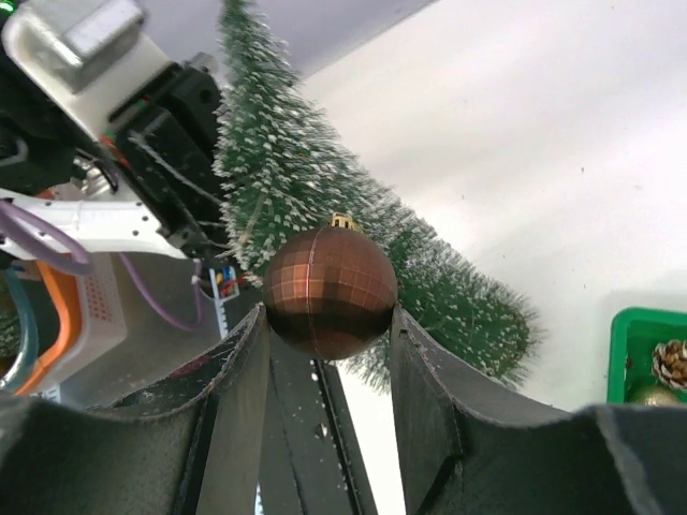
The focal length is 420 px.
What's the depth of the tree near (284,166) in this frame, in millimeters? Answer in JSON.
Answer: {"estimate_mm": 174}
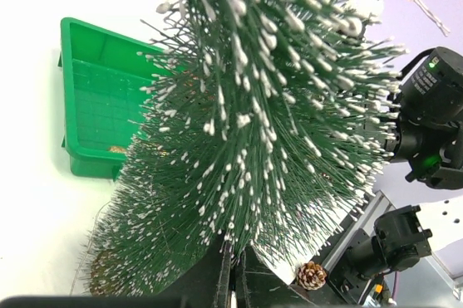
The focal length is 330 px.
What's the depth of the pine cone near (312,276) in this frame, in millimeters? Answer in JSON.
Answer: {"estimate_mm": 516}
